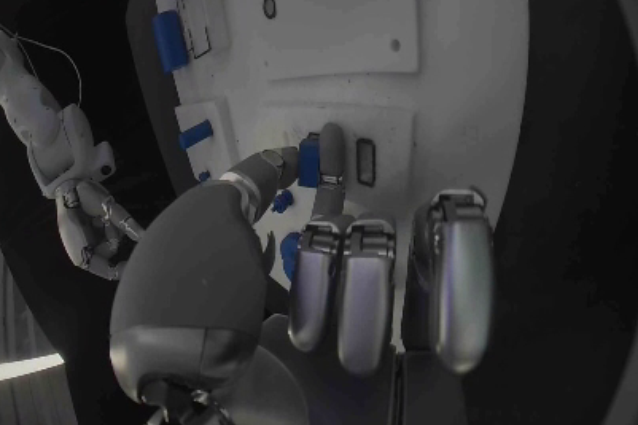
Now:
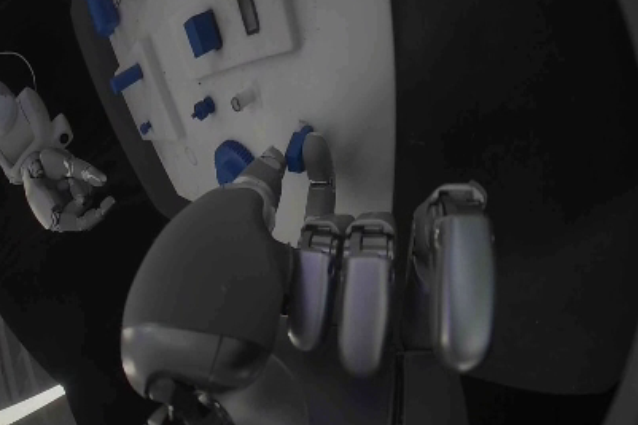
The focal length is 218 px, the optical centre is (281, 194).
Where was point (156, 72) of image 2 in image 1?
[229, 135]
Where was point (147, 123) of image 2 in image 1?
[206, 172]
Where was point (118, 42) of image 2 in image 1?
[183, 81]
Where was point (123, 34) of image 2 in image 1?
[191, 78]
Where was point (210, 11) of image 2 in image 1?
[321, 139]
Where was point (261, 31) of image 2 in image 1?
[375, 190]
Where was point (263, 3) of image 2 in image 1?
[385, 171]
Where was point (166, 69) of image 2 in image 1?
[241, 139]
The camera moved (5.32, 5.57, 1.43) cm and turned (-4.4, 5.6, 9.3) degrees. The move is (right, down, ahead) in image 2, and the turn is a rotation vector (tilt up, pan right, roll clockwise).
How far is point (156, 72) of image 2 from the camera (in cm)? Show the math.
In image 1: (229, 135)
Lens distortion: too large to triangulate
Estimated depth ≈ 20.7 cm
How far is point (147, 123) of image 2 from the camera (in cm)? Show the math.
In image 1: (206, 172)
Lens distortion: too large to triangulate
Estimated depth ≈ 27.0 cm
